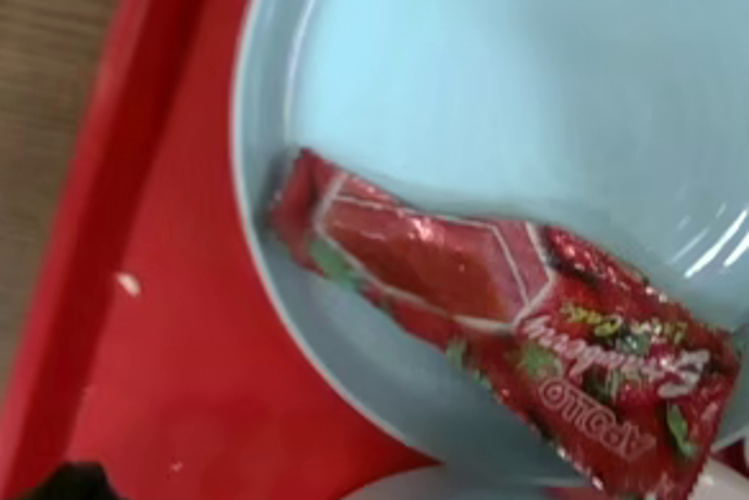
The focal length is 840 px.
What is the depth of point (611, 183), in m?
0.225
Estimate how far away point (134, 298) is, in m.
0.201
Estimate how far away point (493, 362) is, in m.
0.205
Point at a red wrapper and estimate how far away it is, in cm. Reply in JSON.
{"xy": [514, 326], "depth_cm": 20.4}
